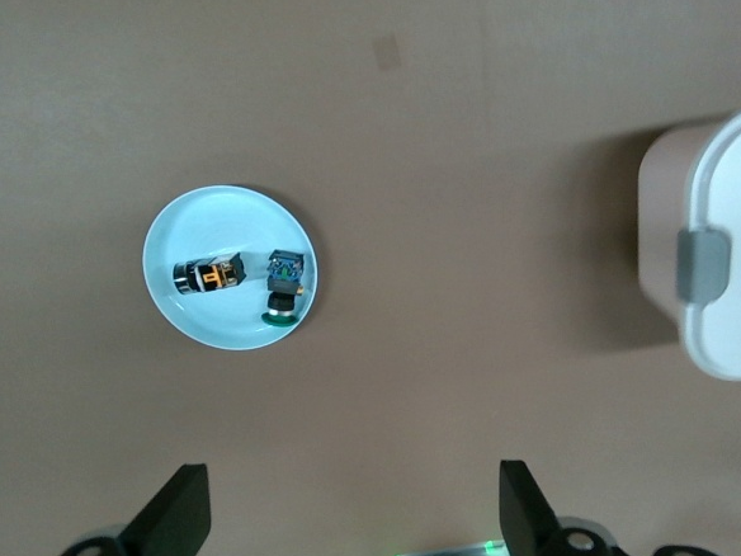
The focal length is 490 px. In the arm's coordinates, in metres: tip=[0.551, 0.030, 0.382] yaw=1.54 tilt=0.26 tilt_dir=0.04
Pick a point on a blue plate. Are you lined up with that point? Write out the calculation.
Blue plate: at (213, 221)
Where the gripper would land: (371, 218)
Error right in the picture: about -0.169 m
Error up in the picture: about 0.003 m
Picture right, in the arm's axes = (cos(yaw), sin(yaw)) = (cos(1.54), sin(1.54)) = (0.031, 1.000)
Picture up, in the arm's axes = (-sin(yaw), cos(yaw)) = (-1.000, 0.031)
Move = error right * picture right + error up * picture up = -0.169 * (0.031, 1.000) + 0.003 * (-1.000, 0.031) = (-0.008, -0.169) m
New position = tip + move = (0.551, 0.030) + (-0.008, -0.169) = (0.543, -0.139) m
Length of the move = sqrt((-0.008)^2 + (-0.169)^2) = 0.169 m
Lined up (within 0.02 m)? 0.169 >= 0.02, so no
